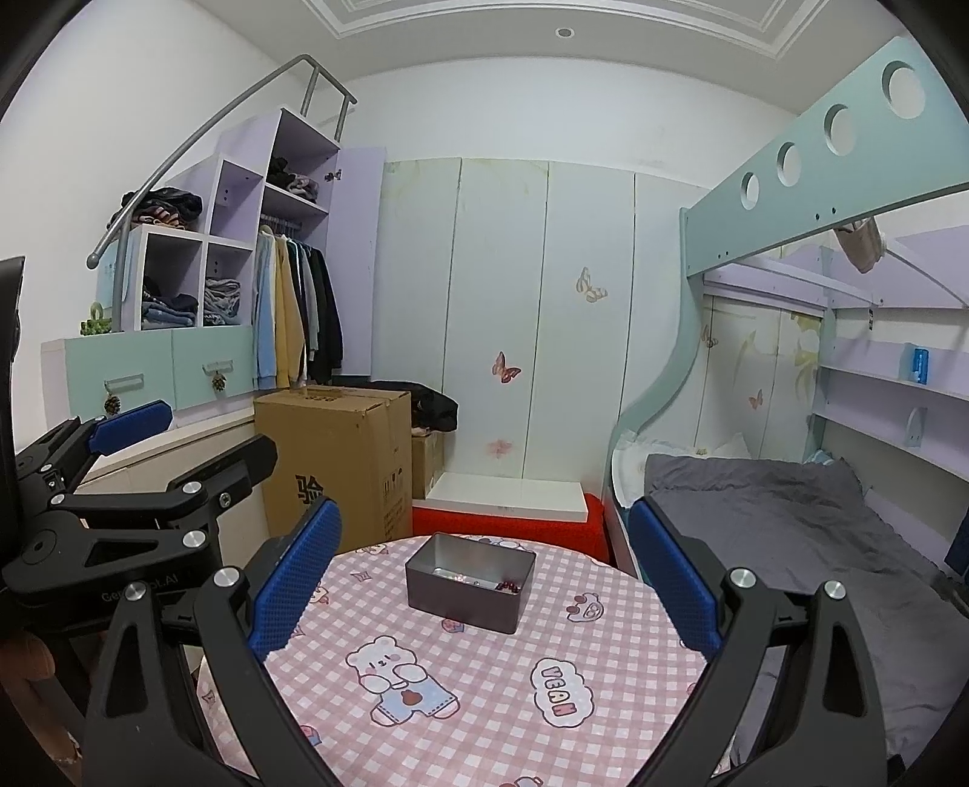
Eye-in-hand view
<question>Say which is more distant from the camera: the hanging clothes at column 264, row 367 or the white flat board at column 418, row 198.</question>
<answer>white flat board</answer>
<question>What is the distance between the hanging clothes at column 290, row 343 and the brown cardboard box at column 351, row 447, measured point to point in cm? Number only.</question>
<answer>53.1</answer>
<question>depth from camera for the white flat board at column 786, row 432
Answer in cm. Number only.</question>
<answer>140.3</answer>
